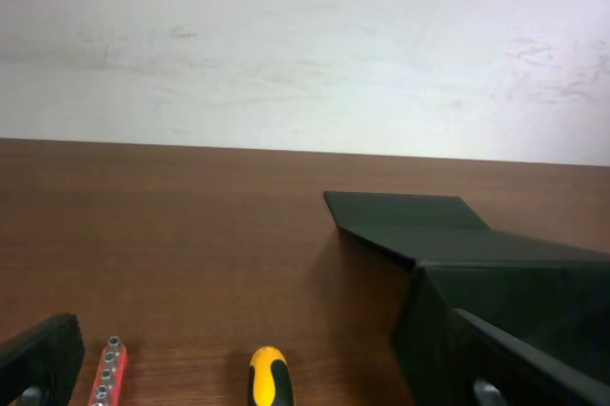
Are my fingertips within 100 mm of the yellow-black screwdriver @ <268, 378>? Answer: Nope.
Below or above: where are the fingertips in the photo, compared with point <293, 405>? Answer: Above.
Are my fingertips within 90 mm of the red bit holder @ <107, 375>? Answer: Nope.
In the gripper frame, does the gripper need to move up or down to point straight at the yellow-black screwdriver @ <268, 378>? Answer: Down.
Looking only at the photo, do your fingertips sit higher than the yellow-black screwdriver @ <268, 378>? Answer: Yep.
